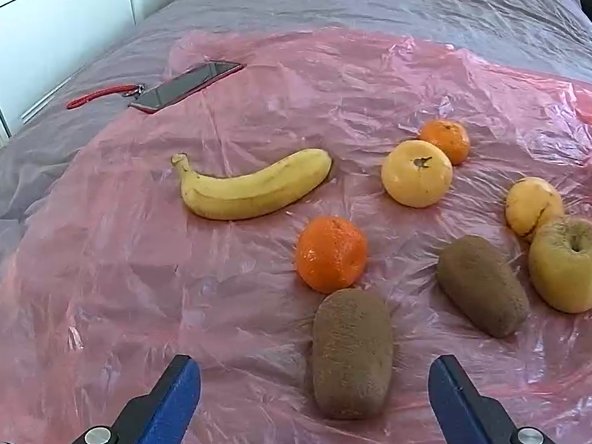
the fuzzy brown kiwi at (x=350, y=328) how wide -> 4.1 cm
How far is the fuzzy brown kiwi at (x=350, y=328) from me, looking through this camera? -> 18.8 cm
